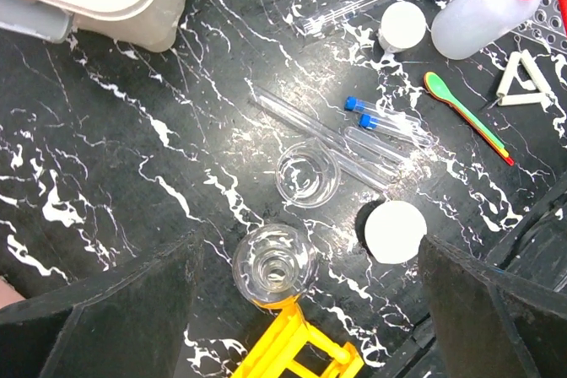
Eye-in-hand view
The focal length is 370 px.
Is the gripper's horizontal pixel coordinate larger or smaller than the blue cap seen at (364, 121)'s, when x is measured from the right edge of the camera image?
larger

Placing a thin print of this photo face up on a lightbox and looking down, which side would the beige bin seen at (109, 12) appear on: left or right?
left

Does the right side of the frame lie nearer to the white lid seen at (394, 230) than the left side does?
yes

